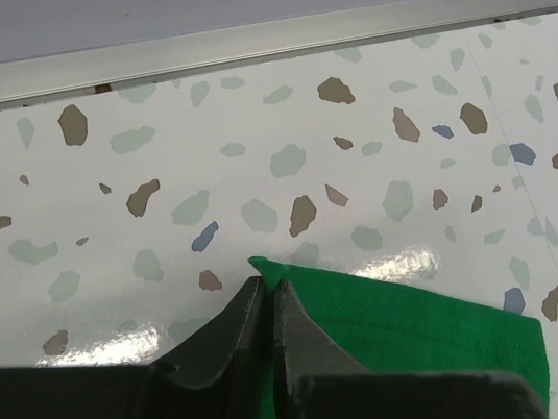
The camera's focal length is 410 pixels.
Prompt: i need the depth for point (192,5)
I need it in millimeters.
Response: 213

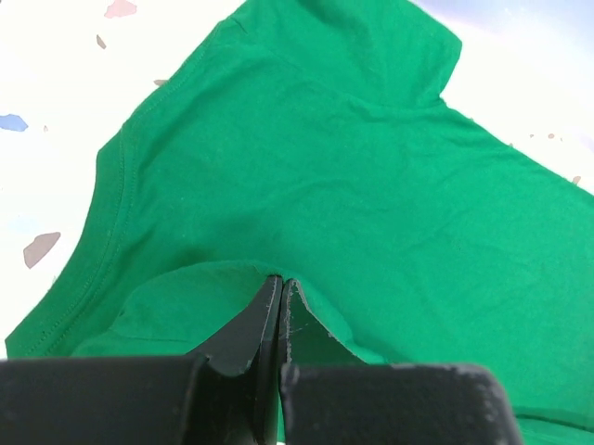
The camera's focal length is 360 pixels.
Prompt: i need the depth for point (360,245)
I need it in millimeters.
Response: 314

